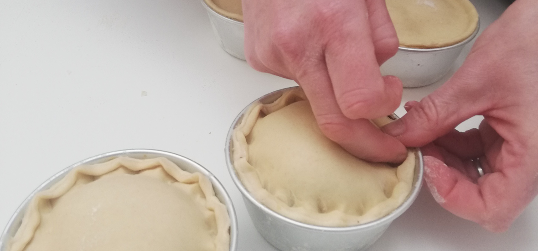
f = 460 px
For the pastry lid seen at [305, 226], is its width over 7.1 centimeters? Yep.
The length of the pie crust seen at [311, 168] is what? ~10.2 centimeters.
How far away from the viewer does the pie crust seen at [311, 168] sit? ~26.0 centimeters.
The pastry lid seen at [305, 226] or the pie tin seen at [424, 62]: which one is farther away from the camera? The pie tin.
